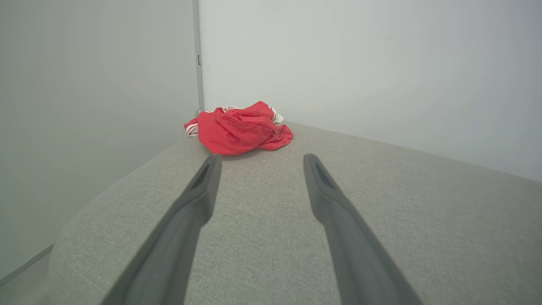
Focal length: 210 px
**Question:** What distance is point <383, 111> from the camera at?
A: 0.32 m B: 0.66 m
**Answer:** B

**Question:** Which lies at the greater depth: point <415, 184> or point <344, 159>?
A: point <415, 184> B: point <344, 159>
**Answer:** B

**Question:** Which one is less deep in the scene, point <234, 270> or point <473, 13>?
A: point <234, 270> B: point <473, 13>
**Answer:** A

**Question:** depth of point <74, 75>
A: 0.29 m B: 0.45 m
**Answer:** B

**Question:** How far are point <344, 159> and point <415, 184> from each other?
A: 0.06 m B: 0.12 m C: 0.03 m D: 0.01 m
**Answer:** B

**Question:** What's the z-distance of point <49, 179> from the camera?
A: 0.29 m B: 0.45 m C: 0.72 m D: 1.13 m
**Answer:** B

